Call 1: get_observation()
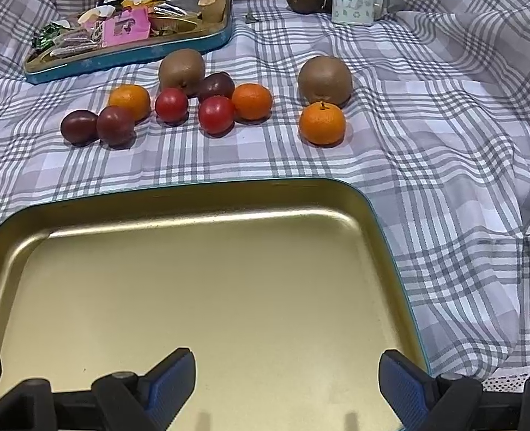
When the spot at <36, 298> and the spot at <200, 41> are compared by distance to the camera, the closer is the spot at <36, 298>.
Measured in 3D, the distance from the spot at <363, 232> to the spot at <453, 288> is 0.082 metres.
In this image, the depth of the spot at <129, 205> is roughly 0.322 metres.
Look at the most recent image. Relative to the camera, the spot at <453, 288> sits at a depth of 0.282 metres.
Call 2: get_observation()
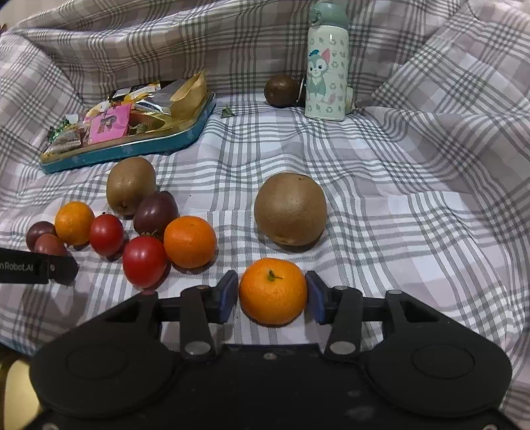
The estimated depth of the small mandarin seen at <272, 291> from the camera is 0.120 metres.
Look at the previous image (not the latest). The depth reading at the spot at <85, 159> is 0.367 metres.
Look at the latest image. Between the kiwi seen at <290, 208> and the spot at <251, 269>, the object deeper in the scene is the kiwi seen at <290, 208>.
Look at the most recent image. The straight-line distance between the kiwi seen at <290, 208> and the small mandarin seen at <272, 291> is 0.065 metres.
